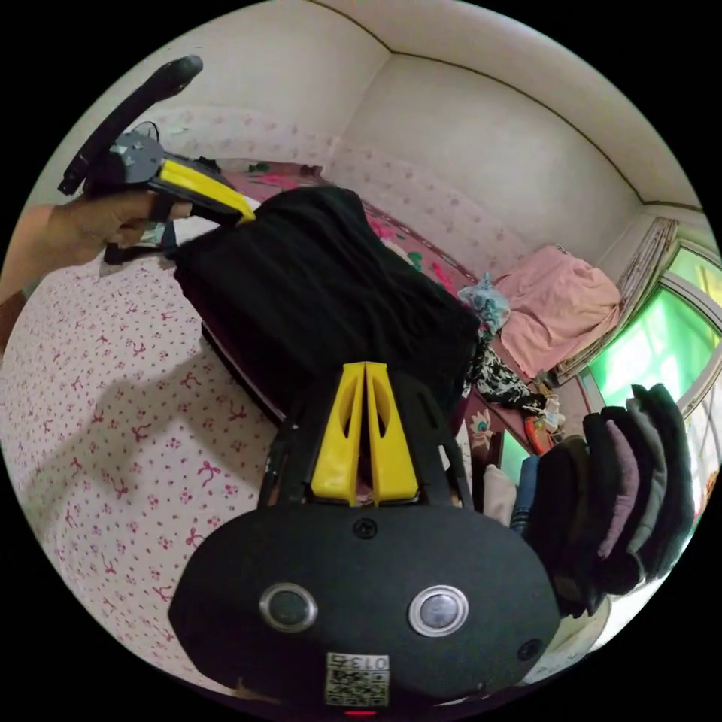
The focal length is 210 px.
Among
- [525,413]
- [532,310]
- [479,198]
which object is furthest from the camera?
[479,198]

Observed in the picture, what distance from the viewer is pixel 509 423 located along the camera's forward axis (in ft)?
2.322

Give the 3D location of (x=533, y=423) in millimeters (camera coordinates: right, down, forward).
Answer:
(732, 241, 706)

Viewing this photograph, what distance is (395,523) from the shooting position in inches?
1.79

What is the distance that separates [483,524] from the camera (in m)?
0.043

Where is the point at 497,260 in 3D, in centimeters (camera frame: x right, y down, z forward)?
(126.7, -99.6, 159.4)

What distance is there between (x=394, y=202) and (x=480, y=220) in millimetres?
826

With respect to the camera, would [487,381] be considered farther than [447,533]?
Yes

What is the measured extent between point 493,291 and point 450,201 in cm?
98.7

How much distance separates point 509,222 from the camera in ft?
4.427

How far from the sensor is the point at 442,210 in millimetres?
1548

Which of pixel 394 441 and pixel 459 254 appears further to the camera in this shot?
pixel 459 254

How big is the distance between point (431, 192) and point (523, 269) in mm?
1081

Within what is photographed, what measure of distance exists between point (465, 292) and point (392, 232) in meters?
0.733

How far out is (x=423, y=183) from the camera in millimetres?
1457

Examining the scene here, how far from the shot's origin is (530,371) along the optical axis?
1117mm

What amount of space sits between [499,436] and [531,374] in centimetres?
84.3

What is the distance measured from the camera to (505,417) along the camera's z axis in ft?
2.367

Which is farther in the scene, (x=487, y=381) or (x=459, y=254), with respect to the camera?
(x=459, y=254)

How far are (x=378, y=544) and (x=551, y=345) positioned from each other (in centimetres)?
160.9

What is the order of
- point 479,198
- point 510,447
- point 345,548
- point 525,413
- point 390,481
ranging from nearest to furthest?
point 345,548
point 390,481
point 510,447
point 525,413
point 479,198

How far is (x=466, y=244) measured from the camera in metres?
1.636

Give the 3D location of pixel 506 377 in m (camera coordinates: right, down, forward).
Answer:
(0.693, 0.054, 0.877)
